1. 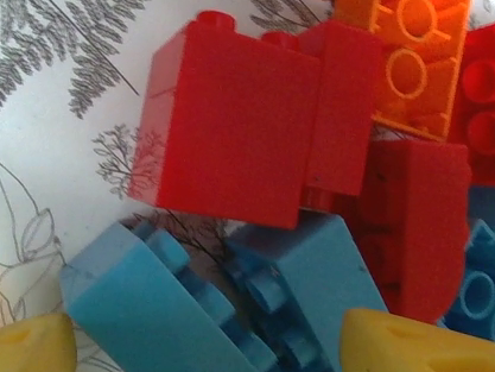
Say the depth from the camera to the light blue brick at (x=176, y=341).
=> 91 mm from the camera.
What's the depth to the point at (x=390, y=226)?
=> That's 119 mm.
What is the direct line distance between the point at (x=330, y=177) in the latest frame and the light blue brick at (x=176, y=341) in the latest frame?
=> I'd say 48 mm.
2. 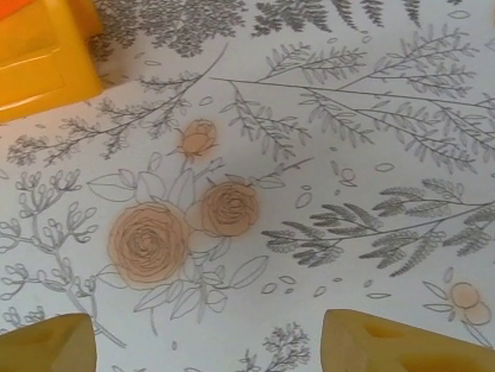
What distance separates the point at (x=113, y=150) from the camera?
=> Its depth is about 232 mm.
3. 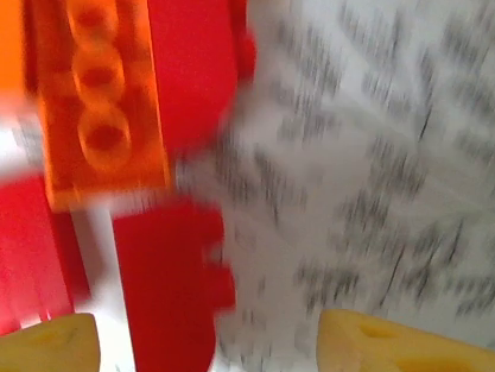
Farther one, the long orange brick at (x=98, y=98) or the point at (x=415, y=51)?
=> the point at (x=415, y=51)
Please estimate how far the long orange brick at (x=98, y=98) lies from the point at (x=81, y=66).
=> Approximately 10 mm.
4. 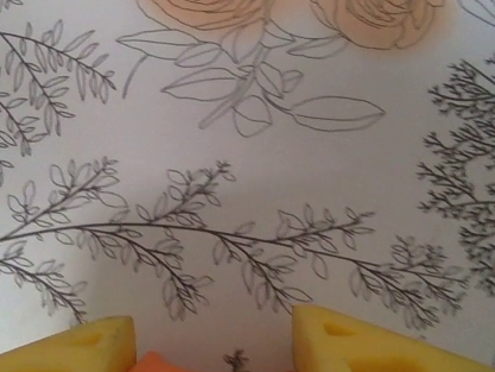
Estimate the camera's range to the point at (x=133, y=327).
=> It's roughly 91 mm from the lens.
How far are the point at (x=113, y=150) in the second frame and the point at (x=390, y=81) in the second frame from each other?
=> I get 141 mm.
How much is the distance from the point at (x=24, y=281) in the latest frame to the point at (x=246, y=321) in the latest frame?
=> Best guess: 50 mm.
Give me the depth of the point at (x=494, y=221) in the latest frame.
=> 103 mm from the camera.
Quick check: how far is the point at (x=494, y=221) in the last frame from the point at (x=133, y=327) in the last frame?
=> roughly 78 mm
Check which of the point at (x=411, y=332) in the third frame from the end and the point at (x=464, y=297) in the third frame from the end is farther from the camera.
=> The point at (x=464, y=297) in the third frame from the end is further away.
